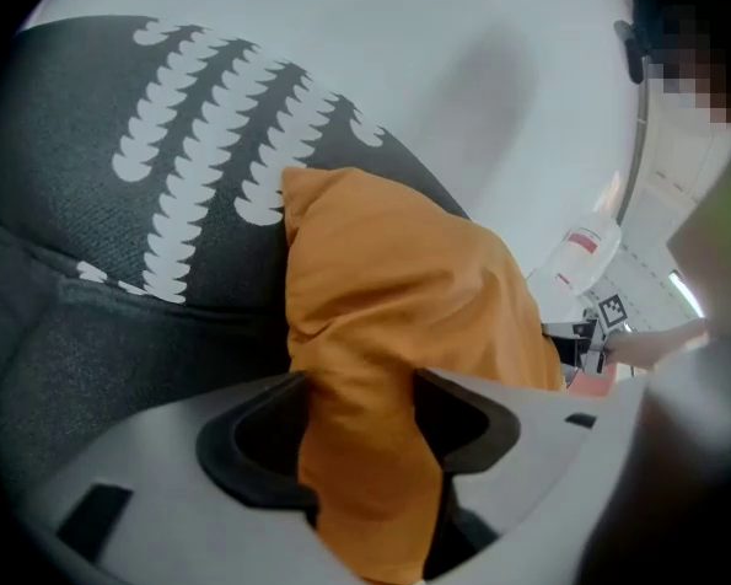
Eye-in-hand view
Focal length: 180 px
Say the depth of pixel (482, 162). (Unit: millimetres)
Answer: About 308 mm.
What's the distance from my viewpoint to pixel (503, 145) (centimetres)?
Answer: 27.8 cm.
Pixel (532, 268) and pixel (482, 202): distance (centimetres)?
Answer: Approximately 67.1 cm.
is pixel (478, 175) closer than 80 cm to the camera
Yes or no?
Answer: Yes
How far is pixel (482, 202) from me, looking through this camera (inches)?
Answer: It's about 15.3 in away.
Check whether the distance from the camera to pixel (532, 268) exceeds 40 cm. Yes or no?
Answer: Yes
